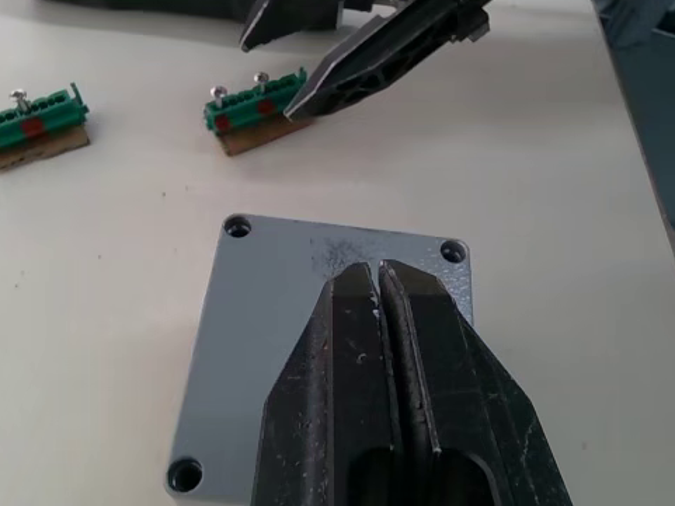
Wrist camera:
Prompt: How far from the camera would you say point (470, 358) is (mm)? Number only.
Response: 69

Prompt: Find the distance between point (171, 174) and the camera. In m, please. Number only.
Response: 0.230

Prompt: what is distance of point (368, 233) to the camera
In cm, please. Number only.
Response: 15.2

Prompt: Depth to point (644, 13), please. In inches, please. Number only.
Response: 50.7

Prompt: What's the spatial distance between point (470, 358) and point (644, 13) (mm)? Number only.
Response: 1524

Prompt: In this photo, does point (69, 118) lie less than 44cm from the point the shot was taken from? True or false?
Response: True

